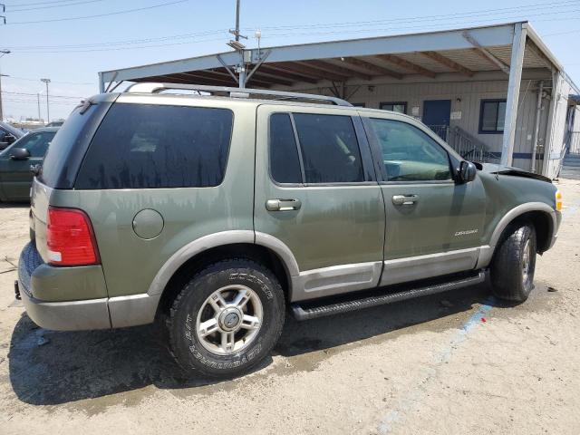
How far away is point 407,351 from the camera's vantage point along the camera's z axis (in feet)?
11.7

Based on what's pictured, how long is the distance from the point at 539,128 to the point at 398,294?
15.3 meters

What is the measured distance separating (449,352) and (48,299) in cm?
285

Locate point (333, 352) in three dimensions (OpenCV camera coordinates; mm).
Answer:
(336, 1052, 3521)

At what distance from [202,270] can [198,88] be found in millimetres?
1272

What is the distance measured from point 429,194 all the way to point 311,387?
5.95ft

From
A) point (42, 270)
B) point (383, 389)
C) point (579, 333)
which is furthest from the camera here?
point (579, 333)

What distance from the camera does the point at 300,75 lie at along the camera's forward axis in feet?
62.3

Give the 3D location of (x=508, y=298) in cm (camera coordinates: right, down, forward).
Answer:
(219, 81, 451)

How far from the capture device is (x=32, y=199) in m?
3.13

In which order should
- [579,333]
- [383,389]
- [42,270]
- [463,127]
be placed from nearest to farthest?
[42,270] < [383,389] < [579,333] < [463,127]

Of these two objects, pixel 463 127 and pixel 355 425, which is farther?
pixel 463 127

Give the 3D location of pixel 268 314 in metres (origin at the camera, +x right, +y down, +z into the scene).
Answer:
(-0.15, 0.68, 3.14)

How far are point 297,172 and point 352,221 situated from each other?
21.7 inches

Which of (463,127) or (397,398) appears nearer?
(397,398)

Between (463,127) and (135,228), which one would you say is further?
(463,127)

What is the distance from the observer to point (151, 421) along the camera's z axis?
103 inches

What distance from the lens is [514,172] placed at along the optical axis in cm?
452

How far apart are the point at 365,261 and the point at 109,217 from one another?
187cm

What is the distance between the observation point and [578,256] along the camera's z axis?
6.54 metres

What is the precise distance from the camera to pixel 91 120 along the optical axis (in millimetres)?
2656

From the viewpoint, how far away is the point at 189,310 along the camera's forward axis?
9.23 ft

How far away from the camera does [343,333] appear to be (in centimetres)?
385
